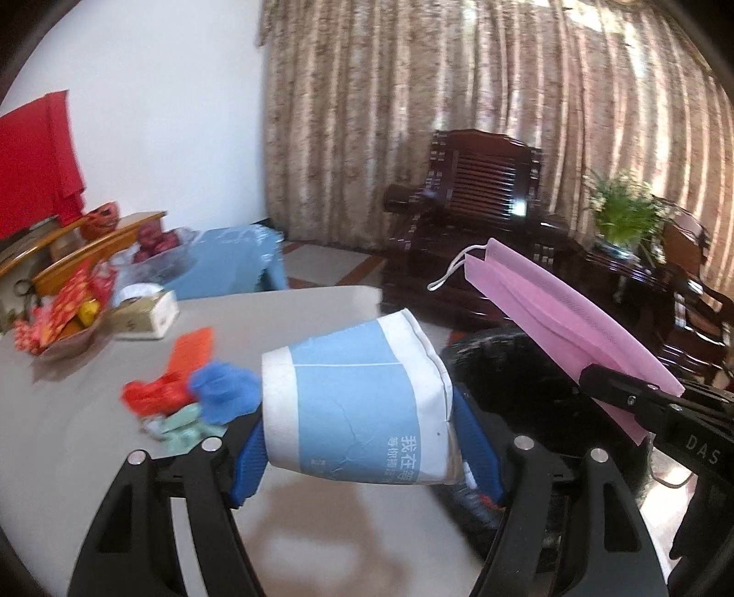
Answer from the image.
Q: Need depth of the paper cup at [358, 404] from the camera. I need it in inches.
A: The camera is 3.8 in from the paper cup at [358, 404].
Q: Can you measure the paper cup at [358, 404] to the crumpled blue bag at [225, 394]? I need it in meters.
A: Around 0.199 m.
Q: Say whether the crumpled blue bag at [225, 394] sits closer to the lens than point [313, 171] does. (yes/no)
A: Yes.
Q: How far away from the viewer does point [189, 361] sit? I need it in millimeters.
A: Depth: 326 mm.
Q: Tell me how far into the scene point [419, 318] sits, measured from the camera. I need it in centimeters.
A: That's 135.4 cm.
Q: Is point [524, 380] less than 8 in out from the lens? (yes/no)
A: No.
